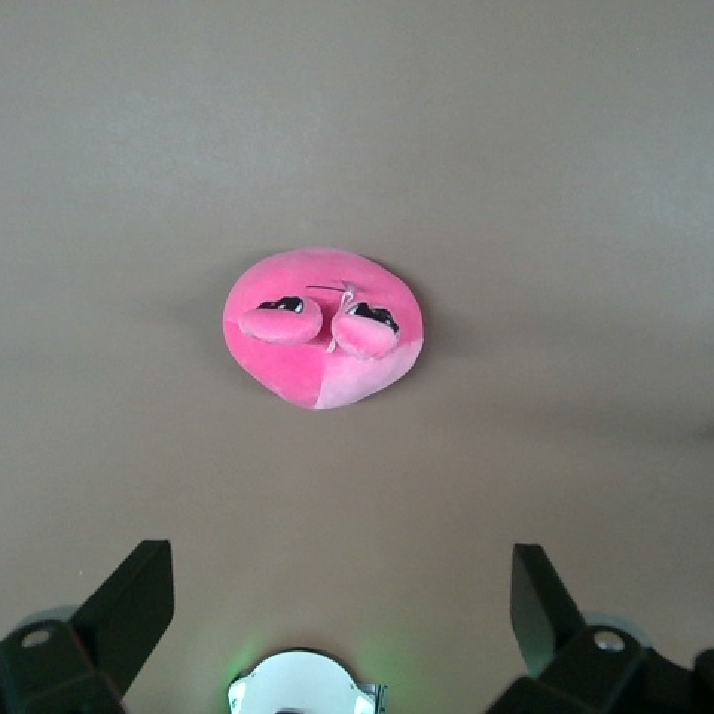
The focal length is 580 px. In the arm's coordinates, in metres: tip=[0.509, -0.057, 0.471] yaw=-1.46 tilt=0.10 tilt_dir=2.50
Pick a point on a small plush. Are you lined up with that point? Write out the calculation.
Small plush: pixel (323, 326)
Going straight down, the gripper lands at: (394, 368)
Error right in the image ≈ -0.056 m
Error up in the image ≈ 0.043 m
Image right, in the arm's axes = (cos(yaw), sin(yaw)) = (cos(-1.46), sin(-1.46)) = (0.111, -0.994)
Image up, in the arm's axes = (-sin(yaw), cos(yaw)) = (0.994, 0.111)
Move = error right · image right + error up · image up = -0.056 · (0.111, -0.994) + 0.043 · (0.994, 0.111) = (0.037, 0.060) m
Target = tip + move = (0.509, -0.057) + (0.037, 0.060) = (0.546, 0.003) m
Distance to move = √(0.037² + 0.060²) = 0.070 m
Lined up (within 0.02 m)? 0.070 ≥ 0.02, so no
